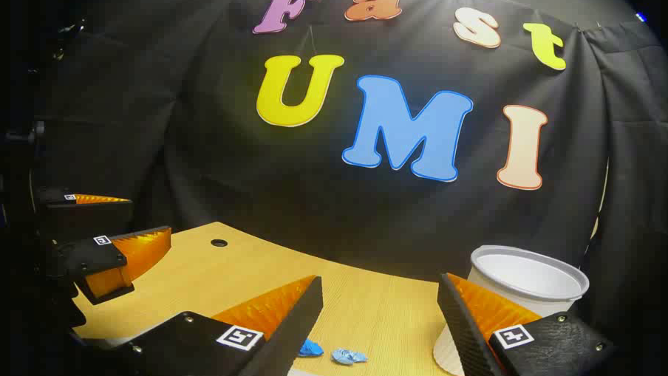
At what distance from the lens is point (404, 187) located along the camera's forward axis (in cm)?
53.0

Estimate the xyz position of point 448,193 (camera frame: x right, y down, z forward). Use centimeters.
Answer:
(25.7, 1.3, 50.4)

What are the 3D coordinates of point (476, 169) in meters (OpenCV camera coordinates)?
(0.320, -0.052, 0.480)

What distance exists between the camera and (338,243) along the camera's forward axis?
591 millimetres

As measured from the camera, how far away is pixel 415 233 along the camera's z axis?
53.7 centimetres

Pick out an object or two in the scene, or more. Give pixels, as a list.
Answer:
- white garbage bin [521,282]

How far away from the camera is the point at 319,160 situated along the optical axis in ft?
1.883

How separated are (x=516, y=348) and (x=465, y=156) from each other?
20.53 inches

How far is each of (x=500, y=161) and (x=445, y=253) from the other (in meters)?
0.284

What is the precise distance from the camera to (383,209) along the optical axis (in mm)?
550

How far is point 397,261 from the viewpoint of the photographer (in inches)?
21.95

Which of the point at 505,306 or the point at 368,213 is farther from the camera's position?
the point at 368,213

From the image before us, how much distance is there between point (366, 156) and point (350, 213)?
15.7 centimetres

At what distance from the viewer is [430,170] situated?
511 mm

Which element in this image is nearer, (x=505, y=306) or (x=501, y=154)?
(x=505, y=306)

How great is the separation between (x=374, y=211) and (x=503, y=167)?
331 mm

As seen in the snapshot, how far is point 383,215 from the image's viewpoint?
552 mm

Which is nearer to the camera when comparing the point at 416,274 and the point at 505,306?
the point at 505,306
